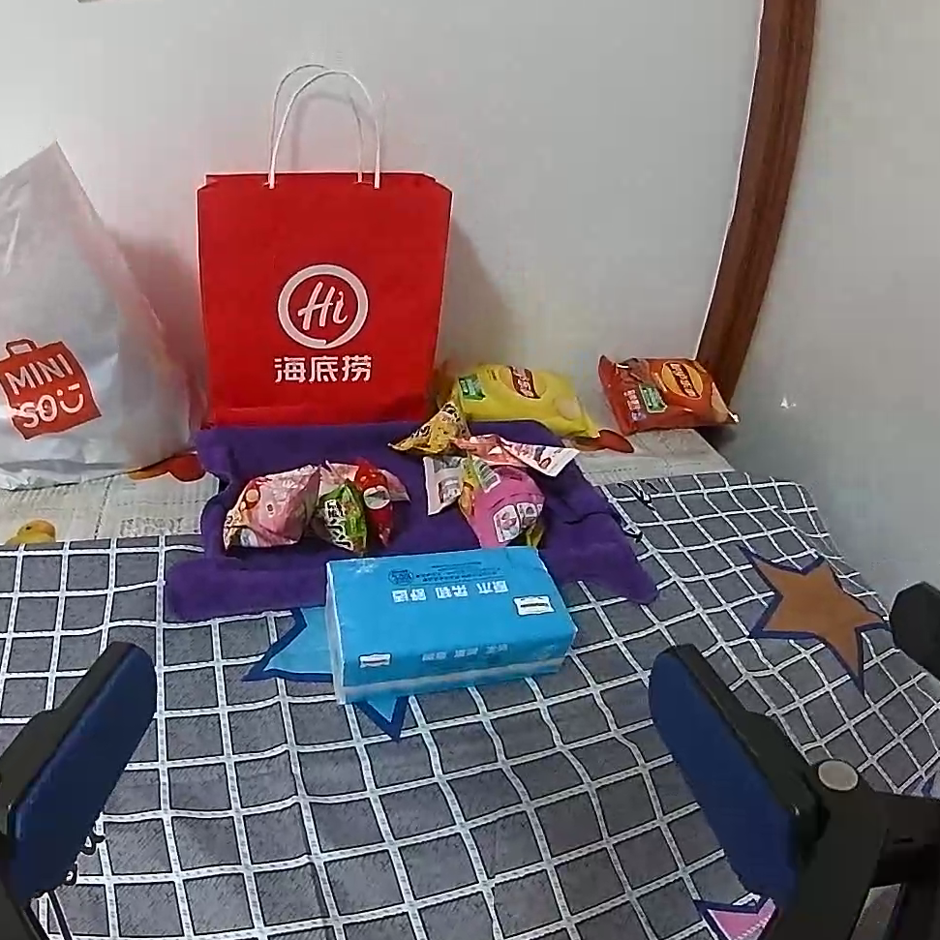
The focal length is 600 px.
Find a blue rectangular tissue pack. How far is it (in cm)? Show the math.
Position in the image: (447, 625)
Edges: (326, 634), (562, 601)
Size in the image = sqrt((562 - 326)**2 + (634 - 601)**2) = 238 px
True size ~ 15.7 cm
Distance = focal length * true size / size in the image = 600 * 15.7 / 238 = 39.6 cm
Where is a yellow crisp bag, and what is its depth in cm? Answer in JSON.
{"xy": [525, 398], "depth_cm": 66.8}
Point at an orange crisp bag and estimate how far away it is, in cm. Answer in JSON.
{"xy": [665, 393], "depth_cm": 72.2}
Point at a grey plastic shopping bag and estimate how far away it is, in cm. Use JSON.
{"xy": [36, 349], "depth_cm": 44.1}
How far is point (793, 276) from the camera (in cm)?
64.0
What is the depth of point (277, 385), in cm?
57.6
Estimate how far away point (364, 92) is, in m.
0.518
